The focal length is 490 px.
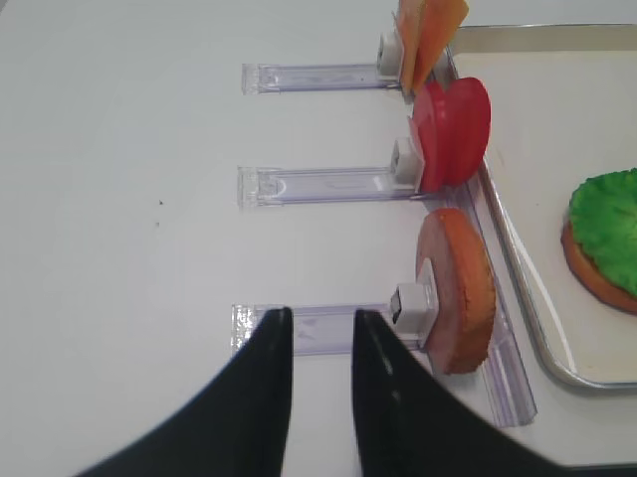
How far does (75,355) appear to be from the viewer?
32.0cm

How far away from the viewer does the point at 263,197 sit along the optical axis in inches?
15.64

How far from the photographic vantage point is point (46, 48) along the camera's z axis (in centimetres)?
50.6

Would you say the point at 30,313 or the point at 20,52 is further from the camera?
the point at 20,52

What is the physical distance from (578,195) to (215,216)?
11.02 inches

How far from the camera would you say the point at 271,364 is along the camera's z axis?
0.292ft

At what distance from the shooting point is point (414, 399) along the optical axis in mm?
78

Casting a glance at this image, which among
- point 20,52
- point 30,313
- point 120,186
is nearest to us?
point 30,313

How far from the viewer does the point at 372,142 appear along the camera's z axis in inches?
17.11

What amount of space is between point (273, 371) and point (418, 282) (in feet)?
0.798

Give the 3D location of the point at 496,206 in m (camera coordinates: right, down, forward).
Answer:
(0.139, -0.009, 0.384)

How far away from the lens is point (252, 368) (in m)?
0.088

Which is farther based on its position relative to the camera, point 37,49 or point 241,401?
point 37,49

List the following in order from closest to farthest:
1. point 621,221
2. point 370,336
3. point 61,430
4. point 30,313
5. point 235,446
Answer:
point 235,446, point 370,336, point 61,430, point 30,313, point 621,221

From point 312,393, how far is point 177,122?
271 mm

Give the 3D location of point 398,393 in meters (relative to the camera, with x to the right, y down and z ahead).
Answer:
(0.013, 0.029, 0.080)

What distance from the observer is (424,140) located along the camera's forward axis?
36.4 cm

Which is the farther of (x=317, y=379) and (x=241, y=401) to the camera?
(x=317, y=379)

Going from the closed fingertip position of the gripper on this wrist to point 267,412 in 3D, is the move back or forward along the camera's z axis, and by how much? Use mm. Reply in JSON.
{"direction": "back", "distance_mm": 44}

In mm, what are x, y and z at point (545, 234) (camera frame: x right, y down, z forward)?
(175, 13, 380)

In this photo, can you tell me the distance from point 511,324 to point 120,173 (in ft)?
1.067

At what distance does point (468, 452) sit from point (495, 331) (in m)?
0.289

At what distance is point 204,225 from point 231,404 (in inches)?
12.41

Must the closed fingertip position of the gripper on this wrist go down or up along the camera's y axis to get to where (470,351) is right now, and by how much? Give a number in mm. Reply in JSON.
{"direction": "down", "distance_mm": 43}

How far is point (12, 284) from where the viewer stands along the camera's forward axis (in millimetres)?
349

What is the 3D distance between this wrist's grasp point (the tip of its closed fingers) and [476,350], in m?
0.164

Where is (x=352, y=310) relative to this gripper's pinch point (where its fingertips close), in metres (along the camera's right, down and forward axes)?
(0.022, 0.037, 0.220)
